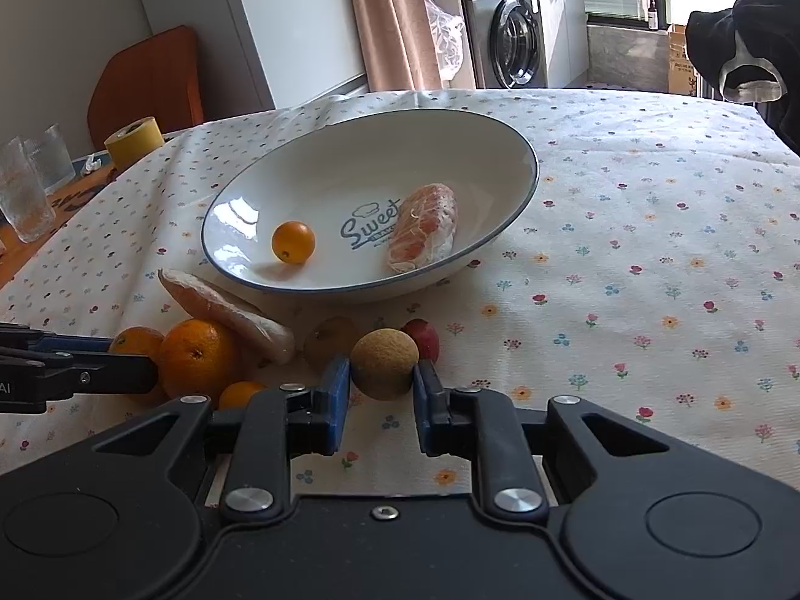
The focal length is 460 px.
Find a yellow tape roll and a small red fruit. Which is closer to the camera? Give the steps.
Yellow tape roll: at (134, 142), depth ≈ 52.6 cm
Small red fruit: at (430, 346), depth ≈ 18.9 cm
Depths: 18.9 < 52.6
Answer: small red fruit
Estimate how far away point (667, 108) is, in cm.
36.4
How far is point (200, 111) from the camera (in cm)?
103.4
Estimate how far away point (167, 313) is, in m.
0.269
